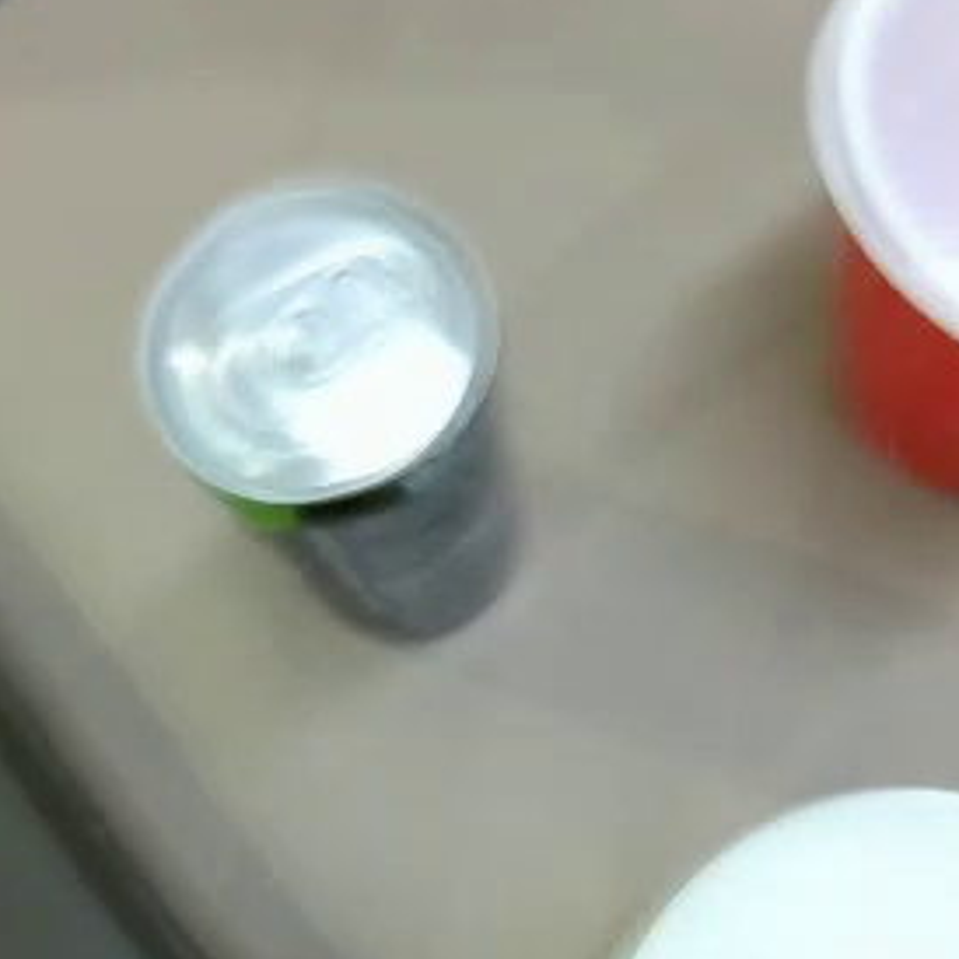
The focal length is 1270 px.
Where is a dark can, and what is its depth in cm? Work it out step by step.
Position in the image: (320, 355)
Opposite edges: (246, 519), (482, 270)
Size in pixels = √((482 − 246)² + (519 − 270)²) = 343 px
True size ≈ 5.0 cm
Distance from the camera = focal length × true size ÷ size in pixels = 1270 × 5.0 ÷ 343 = 18.5 cm
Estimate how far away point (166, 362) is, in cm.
18.1
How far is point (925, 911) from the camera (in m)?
0.210
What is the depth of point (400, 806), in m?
0.277
